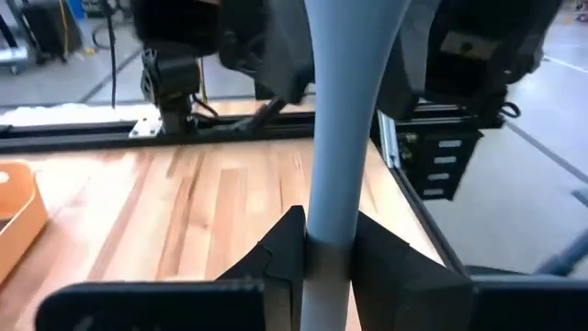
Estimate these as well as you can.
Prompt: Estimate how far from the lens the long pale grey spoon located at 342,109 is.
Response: 66 mm

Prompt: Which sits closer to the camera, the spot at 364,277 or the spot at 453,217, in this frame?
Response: the spot at 364,277

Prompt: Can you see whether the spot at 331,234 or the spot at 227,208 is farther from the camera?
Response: the spot at 227,208

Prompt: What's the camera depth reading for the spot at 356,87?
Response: 64 mm

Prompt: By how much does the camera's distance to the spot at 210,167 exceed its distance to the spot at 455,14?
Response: 366 mm

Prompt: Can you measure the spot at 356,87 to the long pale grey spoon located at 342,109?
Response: 5 mm

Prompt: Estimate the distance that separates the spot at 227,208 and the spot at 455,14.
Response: 359 mm

